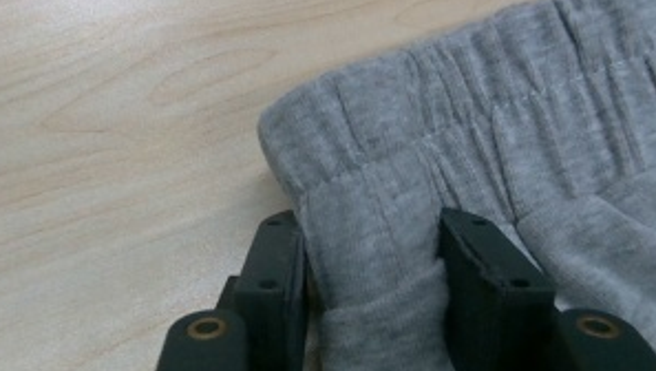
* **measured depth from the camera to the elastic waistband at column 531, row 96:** 13.7 cm
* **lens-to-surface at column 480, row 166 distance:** 12.5 cm
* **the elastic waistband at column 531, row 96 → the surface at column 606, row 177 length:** 3.1 cm
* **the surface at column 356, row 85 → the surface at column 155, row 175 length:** 5.5 cm
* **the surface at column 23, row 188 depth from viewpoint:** 11.6 cm
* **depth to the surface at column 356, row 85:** 11.2 cm
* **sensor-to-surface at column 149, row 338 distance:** 10.5 cm
